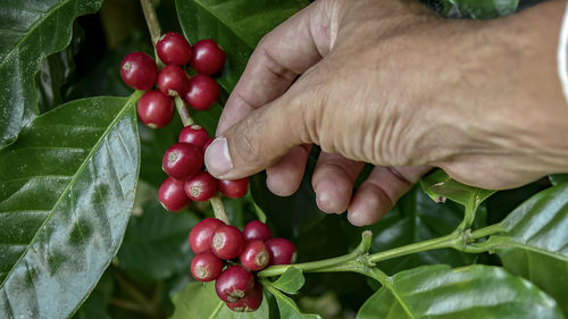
Input: how far between the cluster of red berries located at <241, 249> and the coffee cherry located at <182, 160>
[centimeters] No need to be exact. Don't use digits.
Output: four centimetres
Input: Estimate the distance between the camera and the cluster of red berries located at <241, 249>. [centimeters] No need to be exact. Don't use digits.
Output: thirty-one centimetres
Input: How far off is point <323, 131> from point <525, 250>, in centimeters? No need to be exact. Don't use digits.
Output: eight centimetres
Input: distance camera the coffee cherry located at <182, 160>
[centimeters] No need to be exact. Don't use digits.
Output: thirty-two centimetres
Input: Point <323, 131> is less than 70 centimetres from camera, true? Answer yes or no.
Output: yes
Input: Identify the one closer to the camera: point <525, 250> or point <282, 67>.
Output: point <525, 250>
